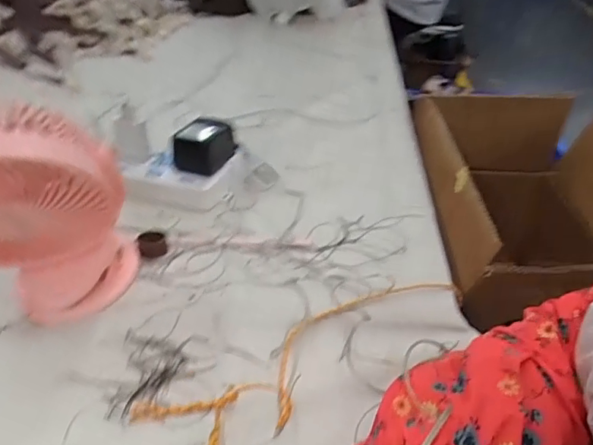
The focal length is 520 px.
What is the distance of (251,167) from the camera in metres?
0.646

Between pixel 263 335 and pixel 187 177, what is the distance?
0.749 feet

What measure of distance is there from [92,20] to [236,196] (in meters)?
0.602

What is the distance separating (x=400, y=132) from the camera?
0.760 metres

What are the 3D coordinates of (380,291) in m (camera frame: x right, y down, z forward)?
(0.076, 0.063, 0.461)

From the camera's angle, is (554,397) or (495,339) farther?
(495,339)

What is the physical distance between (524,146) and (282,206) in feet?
1.832

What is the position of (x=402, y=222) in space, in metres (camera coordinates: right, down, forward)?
(0.115, 0.001, 0.566)

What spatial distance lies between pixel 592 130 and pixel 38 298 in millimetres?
786

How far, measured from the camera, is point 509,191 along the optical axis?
87.5 centimetres

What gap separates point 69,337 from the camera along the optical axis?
1.389 feet

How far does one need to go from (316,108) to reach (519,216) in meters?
0.418

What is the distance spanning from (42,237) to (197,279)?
0.465ft

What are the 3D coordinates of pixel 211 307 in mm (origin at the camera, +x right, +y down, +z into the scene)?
(-76, 76, 452)

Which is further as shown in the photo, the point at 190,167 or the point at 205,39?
the point at 205,39

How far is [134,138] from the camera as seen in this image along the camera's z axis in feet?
1.945

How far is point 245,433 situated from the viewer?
1.161ft

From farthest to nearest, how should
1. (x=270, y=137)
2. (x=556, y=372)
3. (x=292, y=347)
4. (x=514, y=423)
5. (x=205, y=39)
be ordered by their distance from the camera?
(x=205, y=39) → (x=270, y=137) → (x=292, y=347) → (x=556, y=372) → (x=514, y=423)

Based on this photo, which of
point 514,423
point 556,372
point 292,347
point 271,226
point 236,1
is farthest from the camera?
point 236,1

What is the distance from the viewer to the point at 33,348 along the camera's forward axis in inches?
16.27

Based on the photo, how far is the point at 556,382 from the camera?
12.35 inches

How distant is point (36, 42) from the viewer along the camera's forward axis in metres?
0.958

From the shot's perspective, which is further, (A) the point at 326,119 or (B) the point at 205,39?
(B) the point at 205,39
